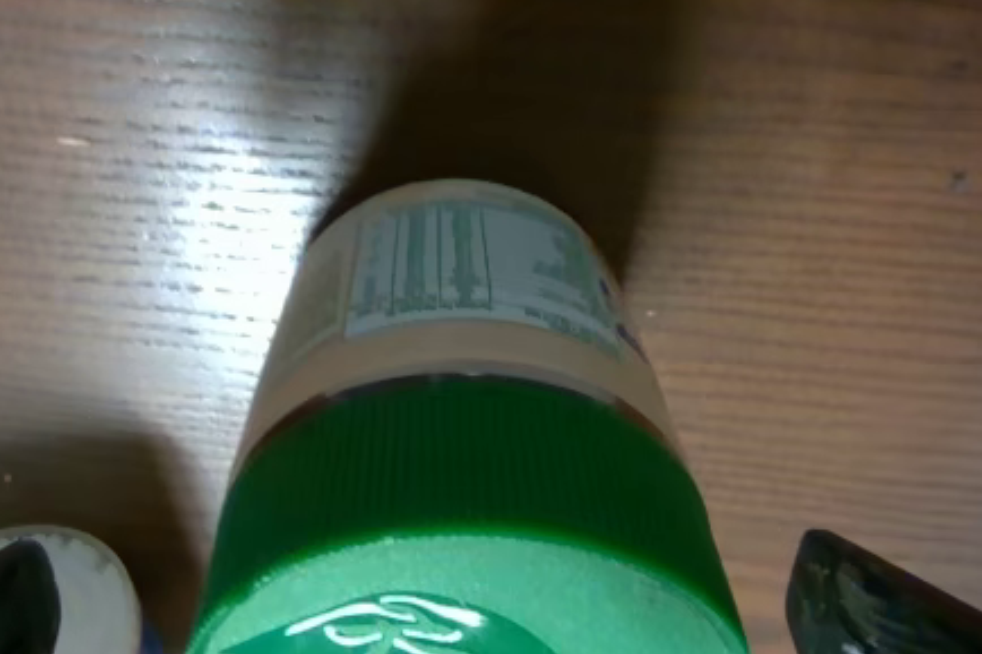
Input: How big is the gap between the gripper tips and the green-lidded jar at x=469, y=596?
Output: ~0.024 metres
